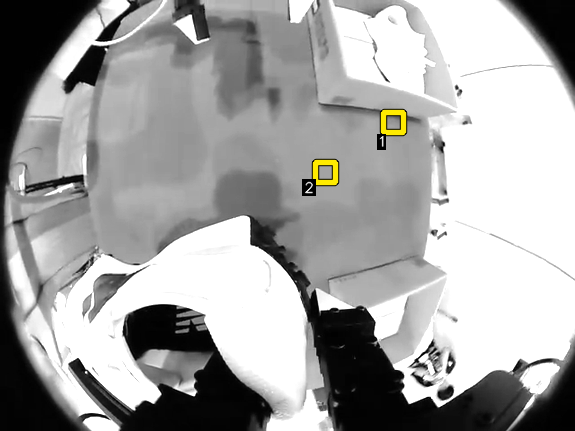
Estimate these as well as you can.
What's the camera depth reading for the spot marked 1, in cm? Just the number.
37.9
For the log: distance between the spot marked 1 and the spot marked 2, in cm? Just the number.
22.7
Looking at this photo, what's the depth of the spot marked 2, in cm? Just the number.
38.4
